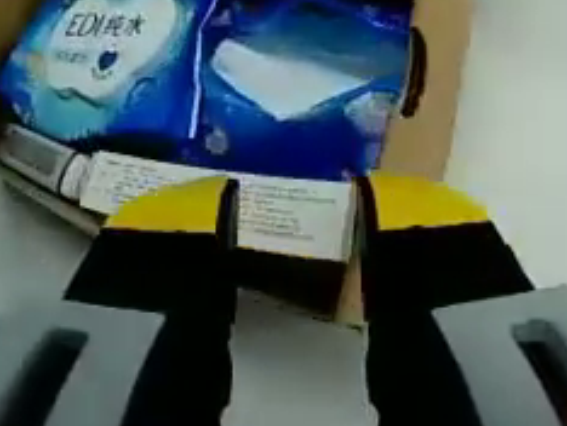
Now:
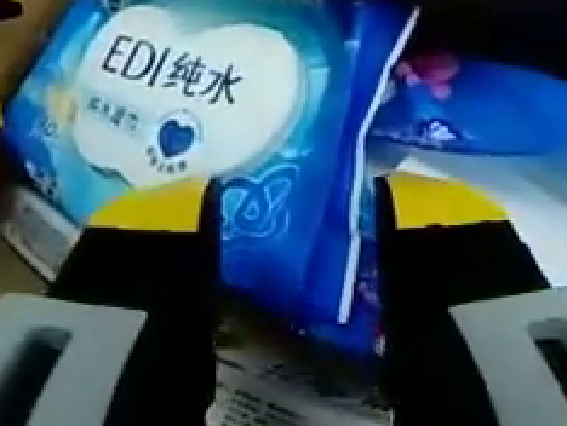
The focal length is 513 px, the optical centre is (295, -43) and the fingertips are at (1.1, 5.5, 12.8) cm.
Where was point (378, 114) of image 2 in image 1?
[209, 20]
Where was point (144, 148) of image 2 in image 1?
[89, 70]
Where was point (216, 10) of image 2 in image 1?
out of view
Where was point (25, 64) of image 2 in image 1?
[12, 42]
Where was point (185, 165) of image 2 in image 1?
[112, 73]
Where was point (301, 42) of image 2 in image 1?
out of view
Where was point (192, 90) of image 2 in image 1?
[117, 32]
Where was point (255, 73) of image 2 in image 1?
[153, 17]
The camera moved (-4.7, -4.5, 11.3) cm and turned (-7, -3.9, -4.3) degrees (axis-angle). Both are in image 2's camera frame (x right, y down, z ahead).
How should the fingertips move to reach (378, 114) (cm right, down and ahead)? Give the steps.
In image 1: (209, 20)
Lens distortion: small
With the camera's turn undone = (209, 20) rotated by (7, 3.9, 4.3) degrees = (243, -48)
Parallax in y = -48 - 114 = -162 px
Pixels from centre = -48 - (-43) = -5 px
Depth = (focal length * move down - pixels from centre * move ahead) / parallax = (513 * (-4.5) - (-5) * 11.3) / (-162) = (-2308.5 - (-56.5)) / (-162) = -2252 / (-162) = 13.9 cm
Right of the camera ~ 2.3 cm
Down from the camera ~ 4.4 cm
From the fingertips = (right, down, depth) - fingertips = (2.3, 4.4, 13.9) - (1.1, 5.5, 12.8) = (1.2, -1.1, 1.1) cm
If I closed now, would that point be between the fingertips? maybe
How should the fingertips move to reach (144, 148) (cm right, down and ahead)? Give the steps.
In image 1: (89, 70)
Lens distortion: large, but it mostly cancels out here
With the camera's turn undone = (89, 70) rotated by (7, 3.9, 4.3) degrees = (126, -10)
Parallax in y = -10 - 148 = -158 px
Pixels from centre = -10 - (-43) = 33 px
Depth = (focal length * move down - pixels from centre * move ahead) / parallax = (513 * (-4.5) - 33 * 11.3) / (-158) = (-2308.5 - 372.9) / (-158) = -2681.4 / (-158) = 17.0 cm
Right of the camera ~ -5.5 cm
Down from the camera ~ 6.9 cm
From the fingertips = (right, down, depth) - fingertips = (-5.5, 6.9, 17.0) - (1.1, 5.5, 12.8) = (-6.6, 1.4, 4.2) cm
If I closed now, would that point be between the fingertips? no
